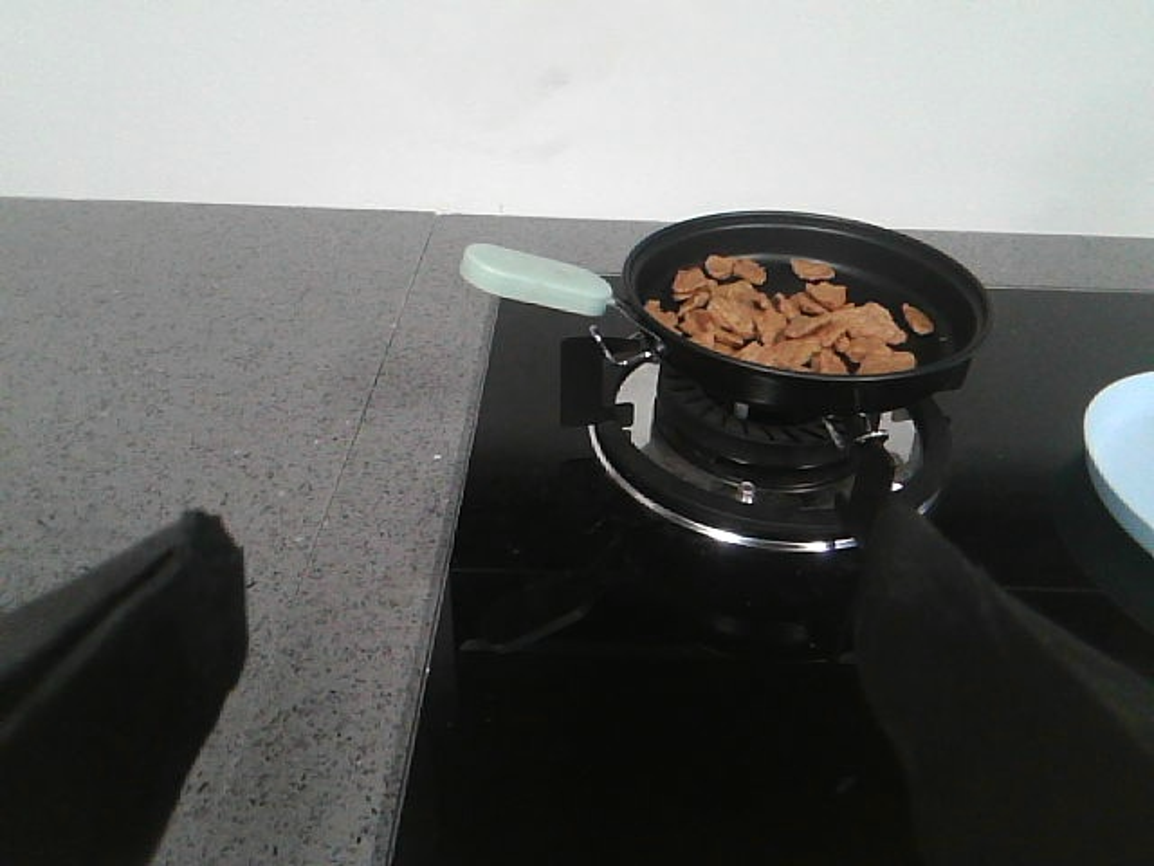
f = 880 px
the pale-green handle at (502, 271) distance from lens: 344 millimetres
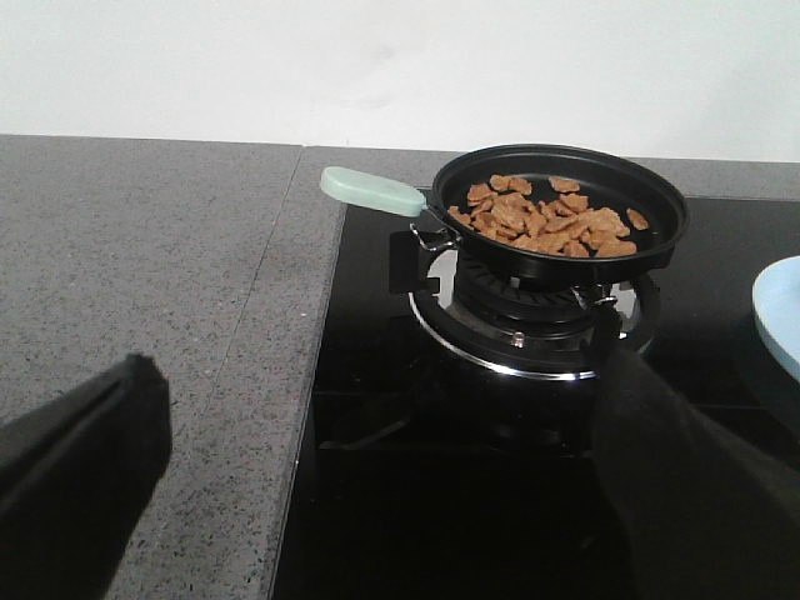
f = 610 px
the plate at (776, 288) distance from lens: 444 millimetres
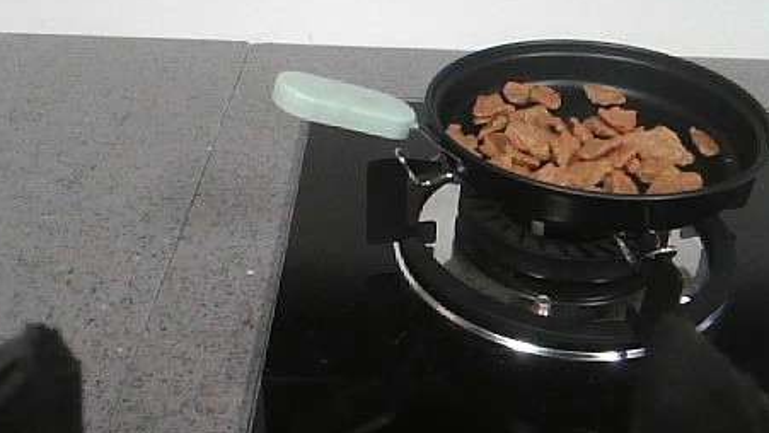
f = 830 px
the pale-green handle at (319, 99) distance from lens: 346 millimetres
